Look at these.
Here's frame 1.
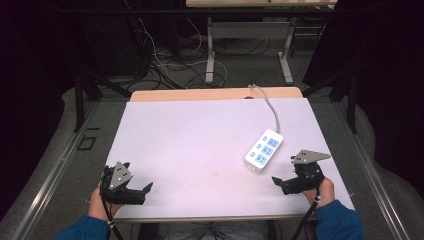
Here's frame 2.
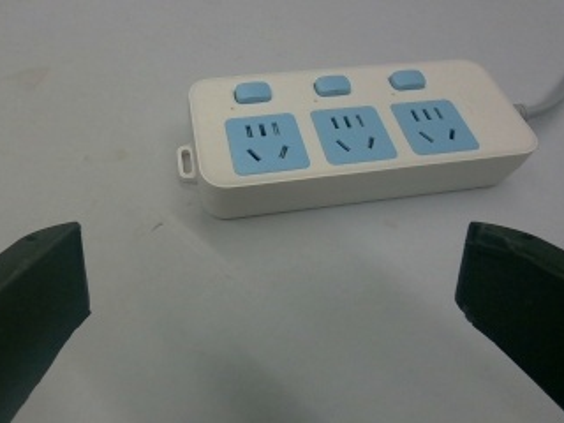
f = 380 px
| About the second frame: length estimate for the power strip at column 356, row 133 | 6.9 in |
